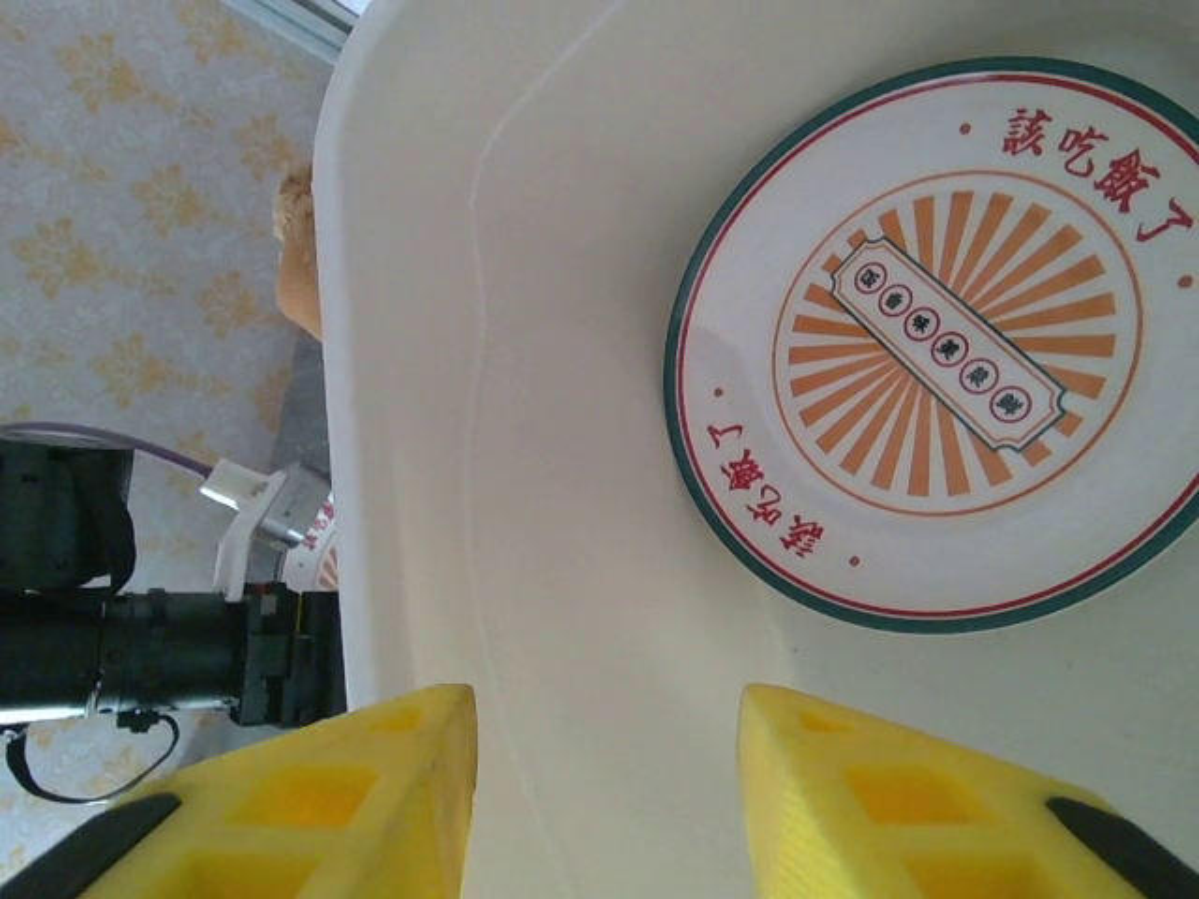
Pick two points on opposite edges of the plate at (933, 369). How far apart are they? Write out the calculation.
Physical size ~ 17.5 cm
Edges: (932, 68), (932, 630)
Size in the image = 630 - 68 = 562 px
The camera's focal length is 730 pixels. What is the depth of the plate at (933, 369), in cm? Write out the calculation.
Depth = focal length * physical size / size in the image = 730 * 17.5 / 562 = 22.7 cm
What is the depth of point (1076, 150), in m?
0.206
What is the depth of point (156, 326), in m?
0.594
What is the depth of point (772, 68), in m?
0.240
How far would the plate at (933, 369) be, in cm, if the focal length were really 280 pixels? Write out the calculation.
Depth = focal length * physical size / size in the image = 280 * 17.5 / 562 = 8.7 cm
